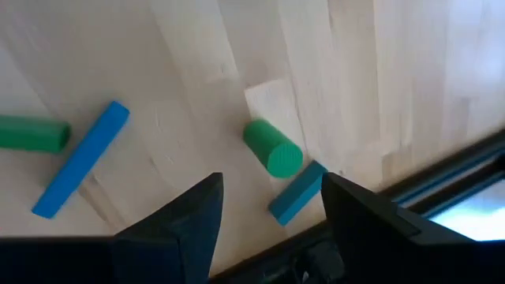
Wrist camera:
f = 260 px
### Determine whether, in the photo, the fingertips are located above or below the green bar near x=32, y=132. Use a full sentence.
In the photo, the fingertips are below the green bar near x=32, y=132.

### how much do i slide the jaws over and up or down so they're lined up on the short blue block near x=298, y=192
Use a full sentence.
You point straight at the short blue block near x=298, y=192 after moving 3.7 centimeters to the right and 8.4 centimeters down.

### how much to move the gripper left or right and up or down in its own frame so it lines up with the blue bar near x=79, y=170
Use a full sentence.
To line the gripper up with the blue bar near x=79, y=170 in its own frame, it should move 12.9 centimeters to the left and 2.3 centimeters down.

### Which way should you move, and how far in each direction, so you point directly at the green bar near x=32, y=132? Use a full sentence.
For the TCP to aim directly at the green bar near x=32, y=132, the required in-plane correction is 15.2 centimeters to the left and 0.4 centimeters up.

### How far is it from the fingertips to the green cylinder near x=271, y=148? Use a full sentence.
The gap from the gripper tips to the green cylinder near x=271, y=148 is around 8.0 centimeters.

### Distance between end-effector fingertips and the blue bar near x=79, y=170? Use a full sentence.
Measured at the fingertips, my distance to the blue bar near x=79, y=170 is 14.4 centimeters.

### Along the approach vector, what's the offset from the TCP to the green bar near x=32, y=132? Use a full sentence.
Measured along the approach axis, the fingertips are short of the green bar near x=32, y=132 by 6.0 centimeters.

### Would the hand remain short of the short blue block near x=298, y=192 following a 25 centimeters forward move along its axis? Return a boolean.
false

